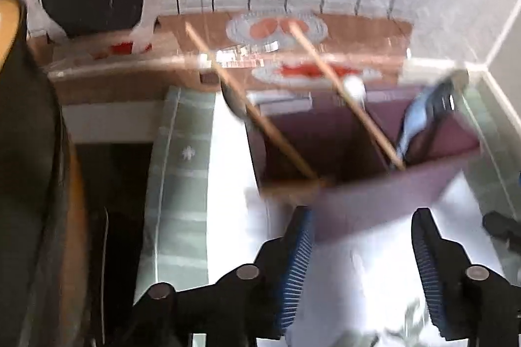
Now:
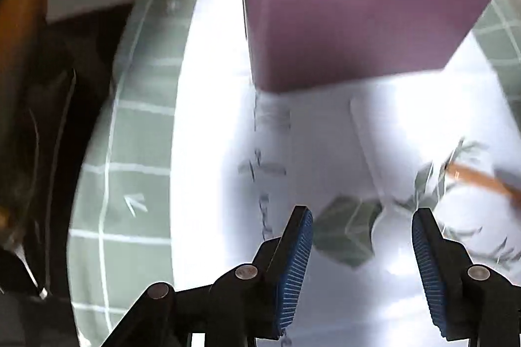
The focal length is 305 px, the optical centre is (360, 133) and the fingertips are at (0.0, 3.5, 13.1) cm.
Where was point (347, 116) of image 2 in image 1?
[349, 264]
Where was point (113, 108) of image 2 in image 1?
[153, 259]
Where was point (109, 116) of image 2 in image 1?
[150, 265]
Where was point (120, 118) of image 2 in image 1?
[161, 272]
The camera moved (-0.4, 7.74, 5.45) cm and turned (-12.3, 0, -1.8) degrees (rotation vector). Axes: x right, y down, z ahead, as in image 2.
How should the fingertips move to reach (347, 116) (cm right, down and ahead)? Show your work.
Same point in image 1: (349, 264)
Lens distortion: too large to triangulate
Depth ≈ 23.2 cm
Right of the camera = (x - centre x) · depth / focal length = (347 - 360) · 23.2 / 305 = -1.0 cm
Down from the camera = (y - centre y) · depth / focal length = (116 - 133) · 23.2 / 305 = -1.3 cm
Offset = (right, down, depth) - fingertips = (-1.0, -1.3, 23.2) - (0.0, 3.5, 13.1) = (-1.0, -4.8, 10.1) cm
If I closed now, would that point be between the fingertips? no
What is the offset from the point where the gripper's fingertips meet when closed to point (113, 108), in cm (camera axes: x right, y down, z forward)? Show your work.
Same point in image 1: (153, 259)
Lens distortion: too large to triangulate
Depth ≈ 16.7 cm
Right of the camera ≈ -18.0 cm
Down from the camera ≈ -1.8 cm
Offset = (right, down, depth) - fingertips = (-18.0, -1.8, 16.7) - (0.0, 3.5, 13.1) = (-18.0, -5.3, 3.6) cm
If I closed now, would that point be between the fingertips? no
